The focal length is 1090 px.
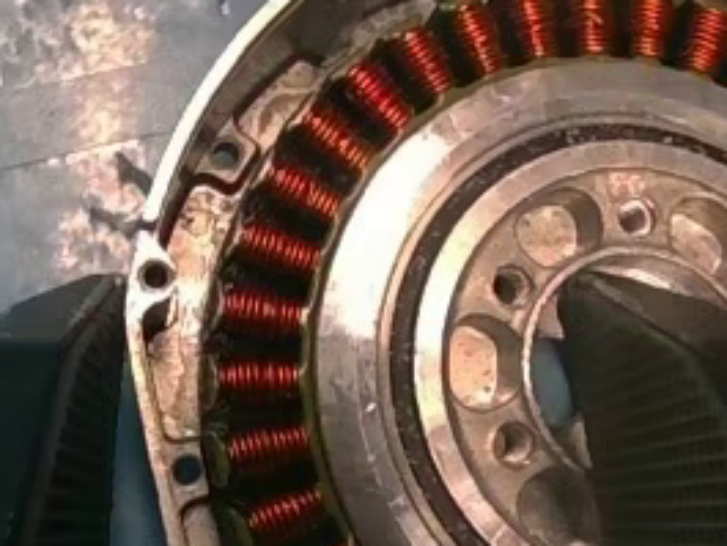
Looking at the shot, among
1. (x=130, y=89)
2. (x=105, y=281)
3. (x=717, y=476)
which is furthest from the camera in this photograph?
(x=130, y=89)

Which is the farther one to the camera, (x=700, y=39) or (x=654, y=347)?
(x=700, y=39)

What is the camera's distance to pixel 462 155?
11.1 centimetres

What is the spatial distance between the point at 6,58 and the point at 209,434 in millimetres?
50

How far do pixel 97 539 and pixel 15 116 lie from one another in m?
0.06

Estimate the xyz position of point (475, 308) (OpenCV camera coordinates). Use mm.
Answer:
(11, 3, 111)

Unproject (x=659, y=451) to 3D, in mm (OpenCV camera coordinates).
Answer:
(23, 14, 91)

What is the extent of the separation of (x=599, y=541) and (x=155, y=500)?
0.151 feet

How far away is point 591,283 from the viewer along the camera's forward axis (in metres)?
0.11

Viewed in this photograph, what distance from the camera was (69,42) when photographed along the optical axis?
0.402 feet

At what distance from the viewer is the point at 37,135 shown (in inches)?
4.74

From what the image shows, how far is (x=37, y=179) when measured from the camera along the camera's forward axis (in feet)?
0.39

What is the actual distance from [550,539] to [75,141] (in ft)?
0.22

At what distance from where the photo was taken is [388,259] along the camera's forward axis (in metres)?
0.11

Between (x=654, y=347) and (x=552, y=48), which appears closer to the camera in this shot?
(x=654, y=347)

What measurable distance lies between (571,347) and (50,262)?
57 millimetres

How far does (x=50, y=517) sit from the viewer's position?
0.231 ft

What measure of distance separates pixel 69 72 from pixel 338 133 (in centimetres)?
3.5

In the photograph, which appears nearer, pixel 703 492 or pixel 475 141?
pixel 703 492

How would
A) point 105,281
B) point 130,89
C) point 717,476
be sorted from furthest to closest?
point 130,89 → point 105,281 → point 717,476

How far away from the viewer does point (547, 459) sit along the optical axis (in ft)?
0.36

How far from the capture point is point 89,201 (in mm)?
121

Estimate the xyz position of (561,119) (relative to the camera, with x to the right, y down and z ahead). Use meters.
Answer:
(0.020, -0.016, 0.113)
